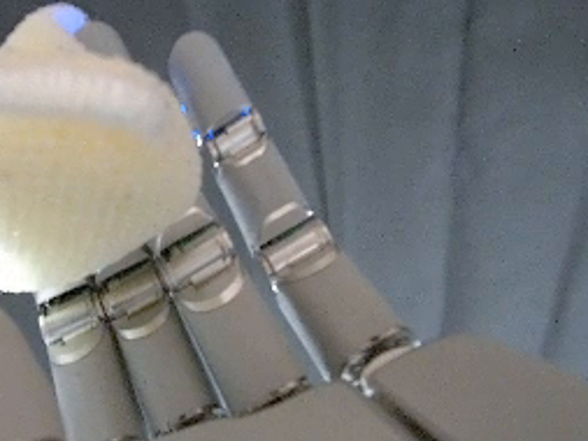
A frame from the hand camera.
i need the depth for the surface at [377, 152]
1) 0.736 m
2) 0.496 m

2

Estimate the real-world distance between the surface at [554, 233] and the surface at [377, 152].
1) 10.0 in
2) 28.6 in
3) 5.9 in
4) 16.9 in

3

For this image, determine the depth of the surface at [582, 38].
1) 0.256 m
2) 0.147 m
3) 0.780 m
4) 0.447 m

4

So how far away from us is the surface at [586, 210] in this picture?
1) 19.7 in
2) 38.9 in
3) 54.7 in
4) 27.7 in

1

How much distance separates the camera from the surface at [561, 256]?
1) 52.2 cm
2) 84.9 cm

1

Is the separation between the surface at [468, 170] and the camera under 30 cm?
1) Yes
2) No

2

